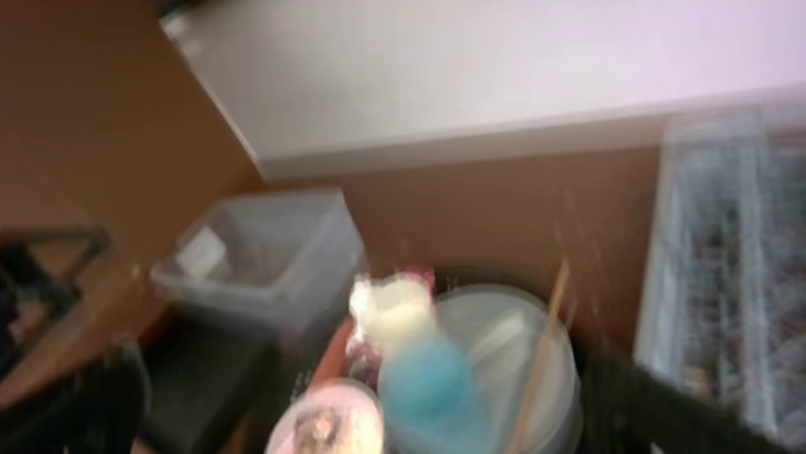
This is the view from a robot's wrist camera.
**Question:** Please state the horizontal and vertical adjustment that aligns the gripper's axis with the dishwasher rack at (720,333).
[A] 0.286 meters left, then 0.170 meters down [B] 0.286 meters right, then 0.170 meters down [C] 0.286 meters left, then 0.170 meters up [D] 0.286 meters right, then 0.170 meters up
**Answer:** [B] 0.286 meters right, then 0.170 meters down

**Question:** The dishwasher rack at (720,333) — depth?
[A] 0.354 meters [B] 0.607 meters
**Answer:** [A] 0.354 meters

